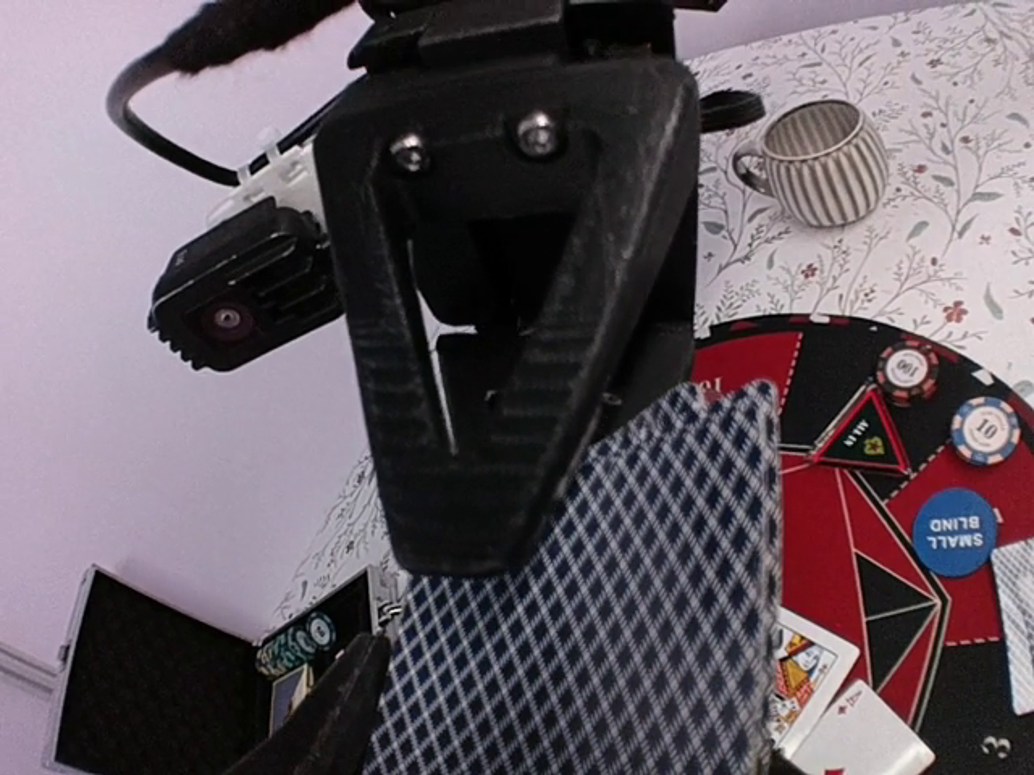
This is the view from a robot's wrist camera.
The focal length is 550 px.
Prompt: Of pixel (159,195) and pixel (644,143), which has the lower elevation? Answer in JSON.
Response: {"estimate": "pixel (644,143)"}

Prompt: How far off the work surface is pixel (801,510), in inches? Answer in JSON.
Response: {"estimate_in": 0.0}

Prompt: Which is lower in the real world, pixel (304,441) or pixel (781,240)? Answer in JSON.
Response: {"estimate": "pixel (781,240)"}

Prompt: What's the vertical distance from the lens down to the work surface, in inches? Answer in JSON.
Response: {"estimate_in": 12.2}

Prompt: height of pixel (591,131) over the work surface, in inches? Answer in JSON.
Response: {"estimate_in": 11.0}

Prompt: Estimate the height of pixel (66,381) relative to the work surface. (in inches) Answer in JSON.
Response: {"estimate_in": 13.6}

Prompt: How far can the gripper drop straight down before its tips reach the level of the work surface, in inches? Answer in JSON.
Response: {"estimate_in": 9.0}

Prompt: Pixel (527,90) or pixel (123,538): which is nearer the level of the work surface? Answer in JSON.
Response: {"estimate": "pixel (123,538)"}

